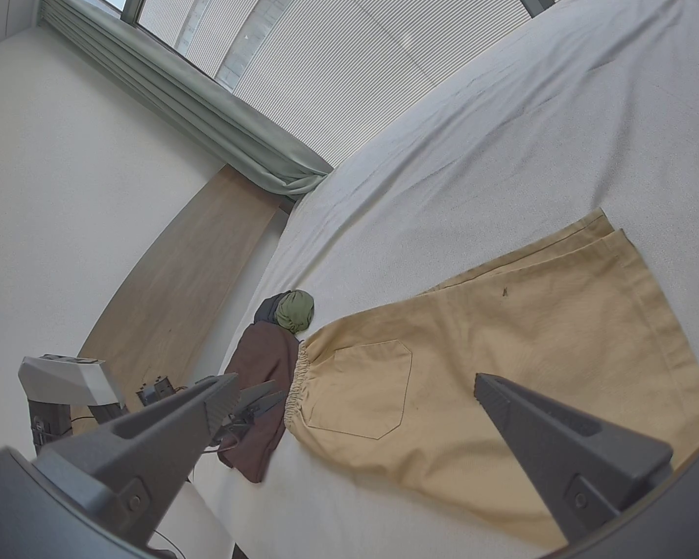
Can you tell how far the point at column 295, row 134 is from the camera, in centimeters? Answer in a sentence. Relative to the camera, the point at column 295, row 134 sits at a depth of 123.2 cm.
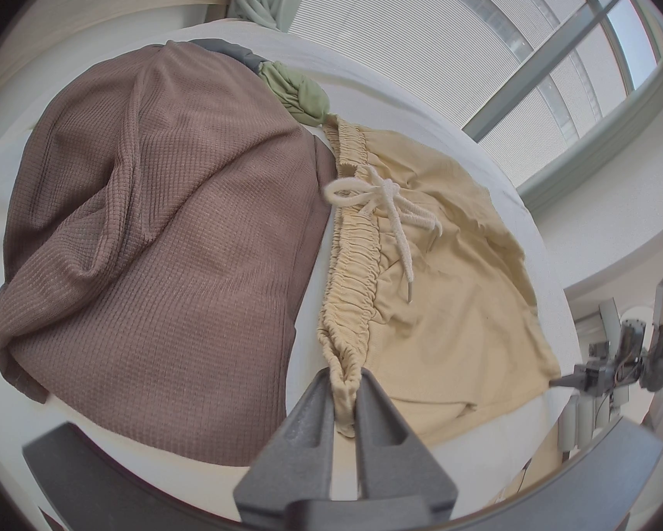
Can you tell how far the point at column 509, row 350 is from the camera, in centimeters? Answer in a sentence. Relative to the camera, the point at column 509, row 350 sits at a depth of 20.7 cm.
